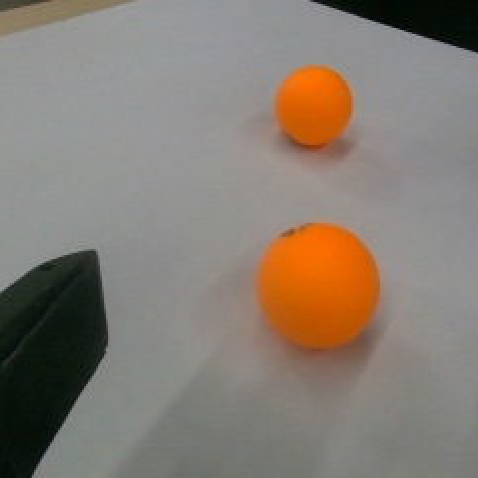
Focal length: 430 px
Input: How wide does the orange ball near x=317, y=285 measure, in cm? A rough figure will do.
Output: 4
